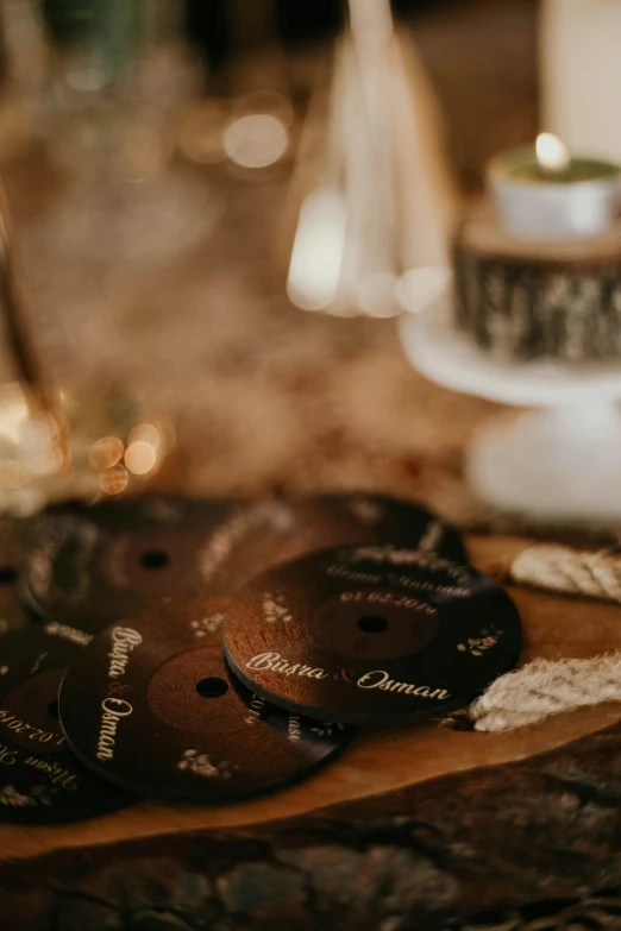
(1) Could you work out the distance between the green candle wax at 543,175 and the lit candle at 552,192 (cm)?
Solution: 1.9
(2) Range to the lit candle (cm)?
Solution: 42.4
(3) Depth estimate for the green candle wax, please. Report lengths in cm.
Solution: 44.1
